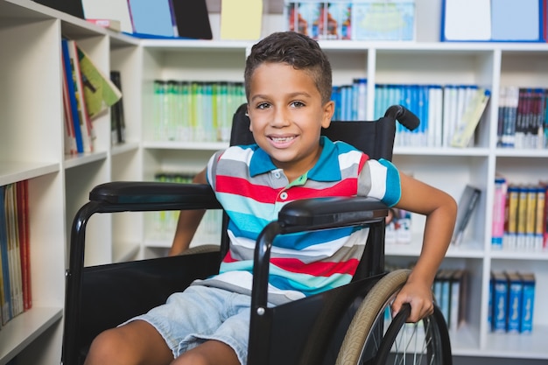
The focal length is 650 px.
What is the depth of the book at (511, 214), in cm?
257.4
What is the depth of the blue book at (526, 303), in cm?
264.1
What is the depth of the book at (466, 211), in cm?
257.2
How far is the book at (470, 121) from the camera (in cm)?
251.4
